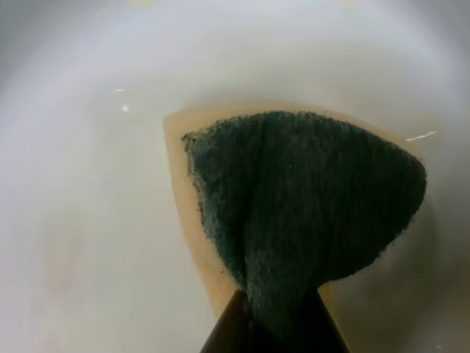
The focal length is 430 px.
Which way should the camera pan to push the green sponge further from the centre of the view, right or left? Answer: left
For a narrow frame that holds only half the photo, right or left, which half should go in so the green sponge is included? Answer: right
